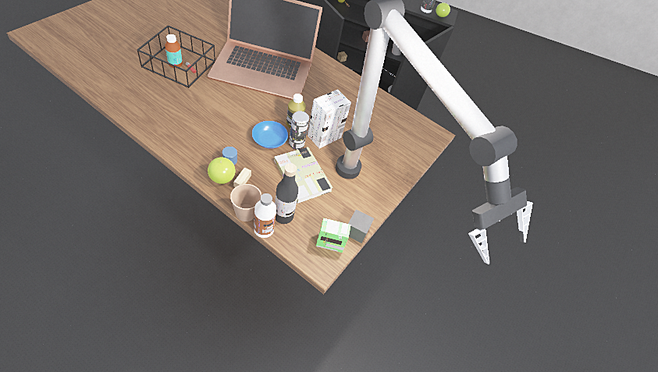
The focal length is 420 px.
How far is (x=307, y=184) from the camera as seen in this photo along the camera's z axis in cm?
129.8

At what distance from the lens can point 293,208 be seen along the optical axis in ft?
3.86

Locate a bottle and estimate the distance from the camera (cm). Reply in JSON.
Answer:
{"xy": [264, 216], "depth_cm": 110.0}

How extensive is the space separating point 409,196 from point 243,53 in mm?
1310

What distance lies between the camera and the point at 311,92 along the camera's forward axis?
1574 millimetres

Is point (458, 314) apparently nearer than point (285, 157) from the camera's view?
No

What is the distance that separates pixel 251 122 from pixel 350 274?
102.9 centimetres

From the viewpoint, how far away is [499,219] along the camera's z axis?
0.89m

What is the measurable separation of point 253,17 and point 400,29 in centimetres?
84.9

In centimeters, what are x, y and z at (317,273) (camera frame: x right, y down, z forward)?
(-3.2, 24.1, 115.6)

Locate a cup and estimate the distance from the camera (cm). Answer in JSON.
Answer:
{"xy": [245, 200], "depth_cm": 122.7}

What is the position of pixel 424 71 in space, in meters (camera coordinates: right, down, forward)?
(0.203, -0.245, 0.897)

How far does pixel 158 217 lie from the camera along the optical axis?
2.13m

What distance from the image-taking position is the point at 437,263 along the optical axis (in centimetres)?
224.6

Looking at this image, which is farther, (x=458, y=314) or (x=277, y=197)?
(x=458, y=314)

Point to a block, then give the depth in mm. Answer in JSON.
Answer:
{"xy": [243, 177], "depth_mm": 1269}

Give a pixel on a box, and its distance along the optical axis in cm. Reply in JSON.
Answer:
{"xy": [333, 235], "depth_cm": 113.5}

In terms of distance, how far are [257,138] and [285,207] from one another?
0.34 metres

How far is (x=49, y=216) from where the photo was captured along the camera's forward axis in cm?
204.3

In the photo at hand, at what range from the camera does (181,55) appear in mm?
1522
